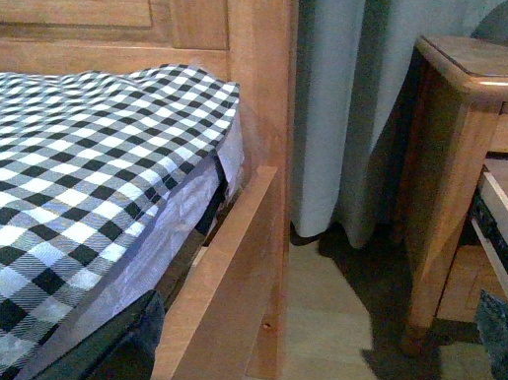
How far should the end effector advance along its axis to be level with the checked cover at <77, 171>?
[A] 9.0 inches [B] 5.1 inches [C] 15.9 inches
B
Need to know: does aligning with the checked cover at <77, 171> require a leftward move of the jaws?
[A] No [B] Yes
B
